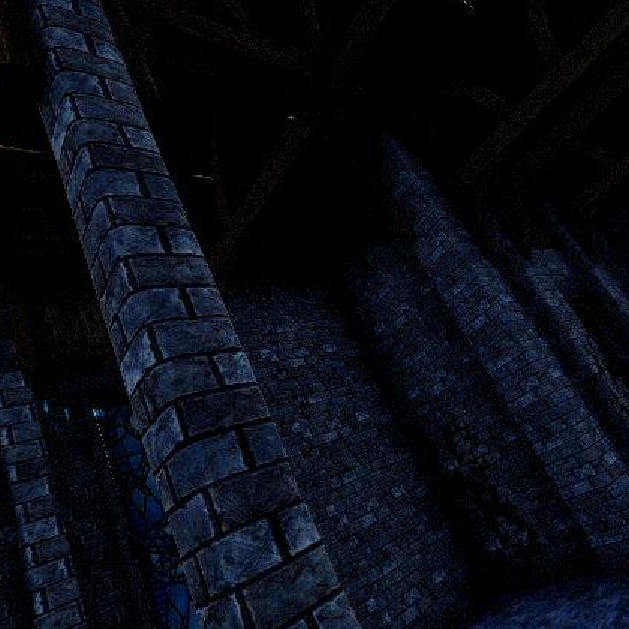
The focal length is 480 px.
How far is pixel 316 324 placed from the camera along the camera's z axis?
33.3 ft

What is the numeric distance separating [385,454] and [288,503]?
7.36 meters

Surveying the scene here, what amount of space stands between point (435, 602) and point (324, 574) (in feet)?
23.5

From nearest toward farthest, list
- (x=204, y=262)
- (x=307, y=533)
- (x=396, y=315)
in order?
(x=307, y=533) < (x=204, y=262) < (x=396, y=315)

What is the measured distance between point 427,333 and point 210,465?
7.65m

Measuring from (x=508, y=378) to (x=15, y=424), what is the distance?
279 inches

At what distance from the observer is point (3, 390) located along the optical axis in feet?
20.6

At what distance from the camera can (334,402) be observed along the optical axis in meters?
9.18

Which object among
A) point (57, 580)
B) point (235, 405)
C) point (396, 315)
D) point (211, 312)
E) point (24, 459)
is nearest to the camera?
point (235, 405)

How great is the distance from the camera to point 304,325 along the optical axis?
391 inches

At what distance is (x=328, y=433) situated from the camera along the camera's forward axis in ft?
28.5

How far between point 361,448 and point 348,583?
2.34 metres

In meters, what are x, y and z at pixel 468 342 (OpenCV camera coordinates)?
(2.82, 0.52, 8.58)

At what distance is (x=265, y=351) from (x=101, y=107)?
6298 millimetres

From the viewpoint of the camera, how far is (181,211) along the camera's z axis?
2888 mm

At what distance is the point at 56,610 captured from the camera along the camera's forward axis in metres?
5.29

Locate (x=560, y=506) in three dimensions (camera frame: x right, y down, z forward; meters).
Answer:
(4.01, 3.14, 7.45)

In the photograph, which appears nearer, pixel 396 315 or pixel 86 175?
pixel 86 175

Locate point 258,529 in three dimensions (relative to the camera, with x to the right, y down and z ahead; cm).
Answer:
(-23, 91, 202)

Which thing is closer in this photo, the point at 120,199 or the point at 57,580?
the point at 120,199

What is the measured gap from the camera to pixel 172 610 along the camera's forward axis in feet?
20.6

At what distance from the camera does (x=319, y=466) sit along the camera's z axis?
817 centimetres
